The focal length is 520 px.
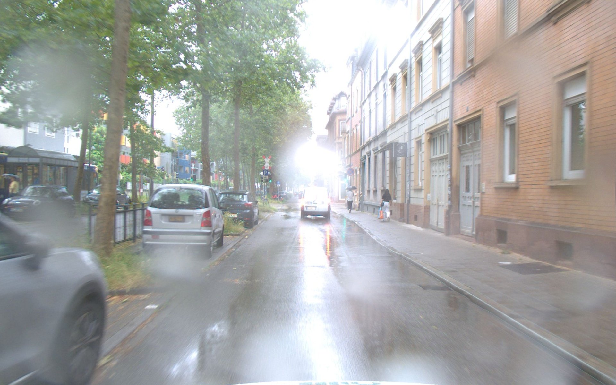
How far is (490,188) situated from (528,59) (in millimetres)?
3509

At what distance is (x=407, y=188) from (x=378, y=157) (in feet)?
26.0

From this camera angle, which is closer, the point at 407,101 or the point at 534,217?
the point at 534,217

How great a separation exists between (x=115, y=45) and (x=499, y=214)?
9.60 metres

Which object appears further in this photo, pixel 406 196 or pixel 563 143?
pixel 406 196

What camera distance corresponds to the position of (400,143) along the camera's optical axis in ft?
76.9

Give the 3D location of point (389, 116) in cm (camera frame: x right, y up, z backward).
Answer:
(426, 384, -2872)

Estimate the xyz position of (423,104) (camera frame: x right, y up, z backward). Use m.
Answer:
(4.47, 3.26, -20.95)

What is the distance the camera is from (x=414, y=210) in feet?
72.3

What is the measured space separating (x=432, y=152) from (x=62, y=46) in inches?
566

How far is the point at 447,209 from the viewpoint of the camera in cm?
1707

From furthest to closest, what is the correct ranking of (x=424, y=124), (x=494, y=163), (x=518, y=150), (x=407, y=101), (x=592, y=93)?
(x=407, y=101), (x=424, y=124), (x=494, y=163), (x=518, y=150), (x=592, y=93)

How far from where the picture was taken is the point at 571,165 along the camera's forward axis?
33.1ft

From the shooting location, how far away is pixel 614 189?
833 centimetres

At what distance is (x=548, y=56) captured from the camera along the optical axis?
10.6 m

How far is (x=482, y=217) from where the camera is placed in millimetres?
14028

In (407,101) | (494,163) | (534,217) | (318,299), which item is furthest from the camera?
(407,101)

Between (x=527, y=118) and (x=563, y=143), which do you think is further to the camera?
(x=527, y=118)

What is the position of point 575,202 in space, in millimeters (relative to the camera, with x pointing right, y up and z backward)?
(4807, -236, -9500)

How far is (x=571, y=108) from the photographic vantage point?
10.1 metres

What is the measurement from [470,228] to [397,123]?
443 inches

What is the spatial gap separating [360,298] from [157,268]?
348 centimetres

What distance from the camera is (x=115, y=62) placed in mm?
8449
